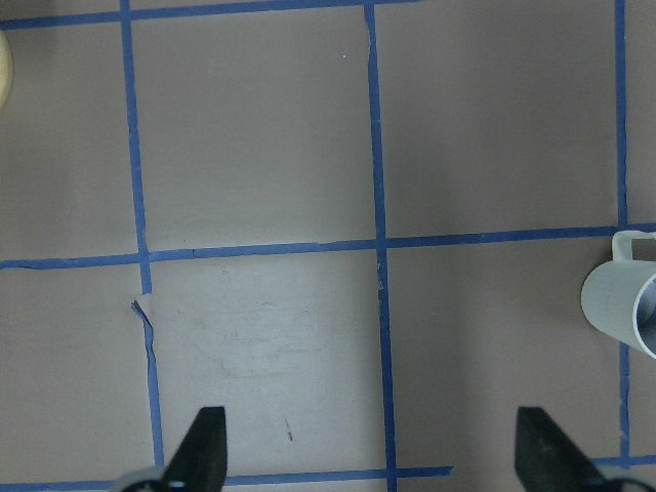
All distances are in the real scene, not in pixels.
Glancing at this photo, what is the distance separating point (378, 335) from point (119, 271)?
27.1 centimetres

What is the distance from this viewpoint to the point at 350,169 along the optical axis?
1.548 feet

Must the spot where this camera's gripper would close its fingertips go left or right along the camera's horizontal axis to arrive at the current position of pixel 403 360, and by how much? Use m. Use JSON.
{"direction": "right", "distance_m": 0.061}

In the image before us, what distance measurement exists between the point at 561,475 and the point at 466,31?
443 millimetres

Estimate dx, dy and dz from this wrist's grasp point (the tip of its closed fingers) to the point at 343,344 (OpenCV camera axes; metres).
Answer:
(0.001, 0.041, 0.323)

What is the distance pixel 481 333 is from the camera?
481mm

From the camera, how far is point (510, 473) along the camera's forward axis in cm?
49.0

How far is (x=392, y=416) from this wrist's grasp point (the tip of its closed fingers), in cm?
35.1

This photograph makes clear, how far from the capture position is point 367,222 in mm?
475

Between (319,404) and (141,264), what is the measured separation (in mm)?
230

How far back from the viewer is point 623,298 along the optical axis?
1.305ft

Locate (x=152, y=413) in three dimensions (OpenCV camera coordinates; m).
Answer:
(-0.185, 0.171, 0.491)

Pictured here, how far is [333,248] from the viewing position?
0.477 m

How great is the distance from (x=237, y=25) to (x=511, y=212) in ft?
1.074

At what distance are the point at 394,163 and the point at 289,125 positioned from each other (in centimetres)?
11.0

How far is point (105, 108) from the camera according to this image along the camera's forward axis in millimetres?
471

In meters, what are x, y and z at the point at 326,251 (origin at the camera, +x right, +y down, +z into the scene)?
(-0.004, 0.004, 0.478)

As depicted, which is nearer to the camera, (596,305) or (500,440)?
(596,305)

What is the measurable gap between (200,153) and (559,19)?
1.225ft

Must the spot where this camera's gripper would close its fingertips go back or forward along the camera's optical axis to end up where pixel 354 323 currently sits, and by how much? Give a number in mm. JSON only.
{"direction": "forward", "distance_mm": 322}

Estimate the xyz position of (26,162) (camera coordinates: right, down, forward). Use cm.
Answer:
(-30.6, -8.6, 47.6)

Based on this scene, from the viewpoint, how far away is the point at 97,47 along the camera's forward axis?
0.468 m

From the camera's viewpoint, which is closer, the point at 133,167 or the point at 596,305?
the point at 596,305

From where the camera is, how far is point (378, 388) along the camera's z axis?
0.486m
